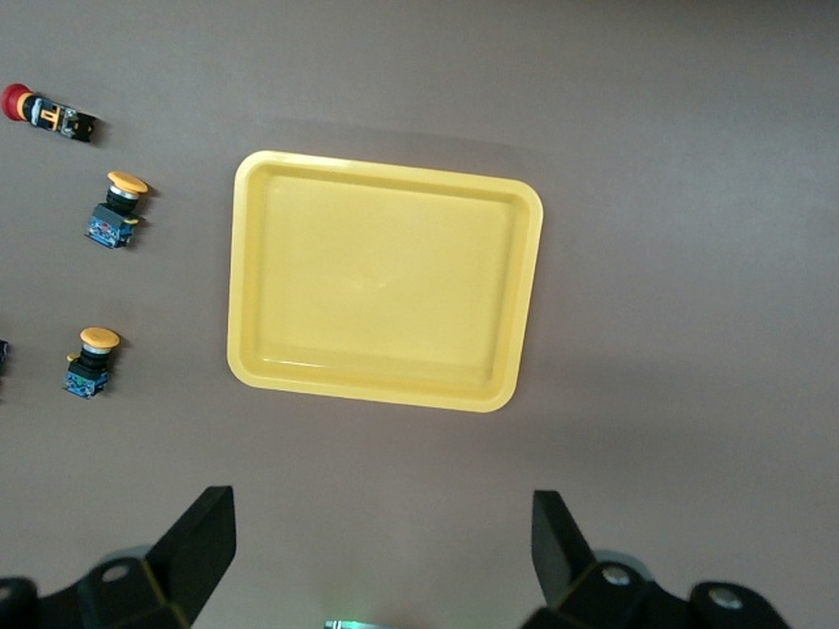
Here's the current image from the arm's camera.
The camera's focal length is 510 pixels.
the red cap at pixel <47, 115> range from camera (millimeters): 524
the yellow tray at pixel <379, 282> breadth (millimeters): 337
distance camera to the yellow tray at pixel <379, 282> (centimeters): 59.2
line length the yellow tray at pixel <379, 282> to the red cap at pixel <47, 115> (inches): 15.2
